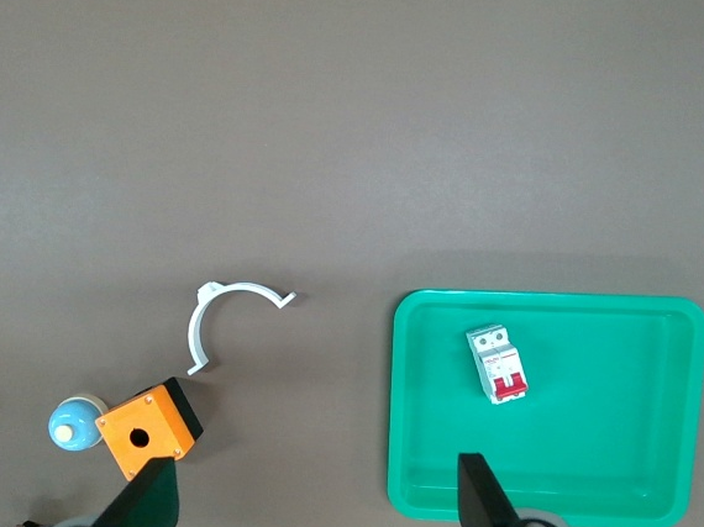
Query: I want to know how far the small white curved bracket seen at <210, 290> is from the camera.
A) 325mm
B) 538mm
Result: B)
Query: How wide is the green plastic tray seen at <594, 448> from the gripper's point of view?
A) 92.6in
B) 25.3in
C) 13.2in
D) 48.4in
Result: C)
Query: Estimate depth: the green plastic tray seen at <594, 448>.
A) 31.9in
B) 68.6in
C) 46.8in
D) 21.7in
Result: D)
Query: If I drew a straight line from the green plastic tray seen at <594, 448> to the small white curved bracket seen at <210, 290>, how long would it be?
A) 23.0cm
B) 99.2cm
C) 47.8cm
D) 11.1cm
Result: C)
